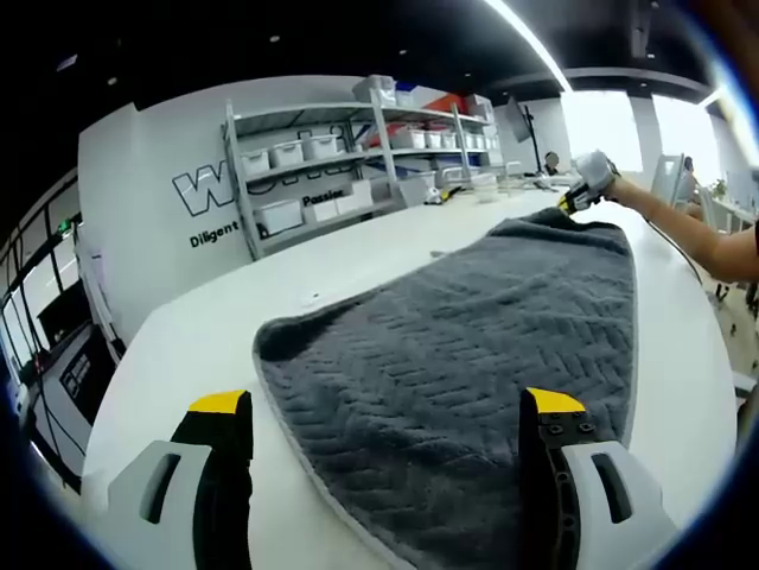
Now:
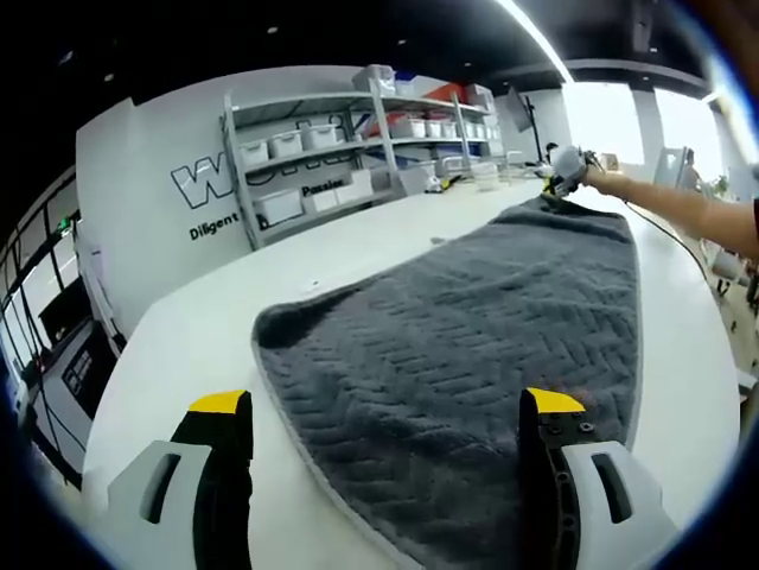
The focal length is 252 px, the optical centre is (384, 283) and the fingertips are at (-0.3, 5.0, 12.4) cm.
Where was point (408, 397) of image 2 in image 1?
[406, 409]
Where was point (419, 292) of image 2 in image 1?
[418, 305]
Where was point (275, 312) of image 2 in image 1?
[276, 326]
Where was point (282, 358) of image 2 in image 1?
[283, 370]
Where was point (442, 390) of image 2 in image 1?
[440, 402]
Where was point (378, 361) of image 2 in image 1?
[378, 374]
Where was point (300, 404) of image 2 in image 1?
[301, 415]
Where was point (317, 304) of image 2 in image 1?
[317, 318]
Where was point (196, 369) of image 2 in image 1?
[197, 378]
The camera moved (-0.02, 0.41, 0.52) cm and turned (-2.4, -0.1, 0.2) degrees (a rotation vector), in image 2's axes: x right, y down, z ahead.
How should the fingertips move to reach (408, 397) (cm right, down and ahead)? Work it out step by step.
Same point in image 1: (406, 409)
Lens distortion: small
Without the rotation = (406, 409) rotated by (2.4, 0.1, -0.2) degrees = (406, 396)
Parallax in x = 406 − 408 = -2 px, too small to triangulate
Depth ≈ 16.1 cm
Right of the camera ≈ 1.7 cm
Down from the camera ≈ 7.8 cm
Offset = (right, down, depth) − fingertips = (1.7, 7.8, 16.1) − (-0.3, 5.0, 12.4) = (2.0, 2.8, 3.7) cm
Between the fingers? no
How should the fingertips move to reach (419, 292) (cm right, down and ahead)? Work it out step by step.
Same point in image 1: (418, 305)
Lens distortion: small
Without the rotation = (418, 305) rotated by (2.4, 0.1, -0.2) degrees = (418, 294)
Parallax in y = 294 − 292 = 2 px, too small to triangulate
Depth ≈ 29.6 cm
Right of the camera = (x − centre x) × depth / focal length = (419 − 384) × 29.6 / 252 = 4.1 cm
Down from the camera = (y − centre y) × depth / focal length = (292 − 283) × 29.6 / 252 = 1.1 cm
Offset = (right, down, depth) − fingertips = (4.1, 1.1, 29.6) − (-0.3, 5.0, 12.4) = (4.4, -3.9, 17.2) cm
Between the fingers? no
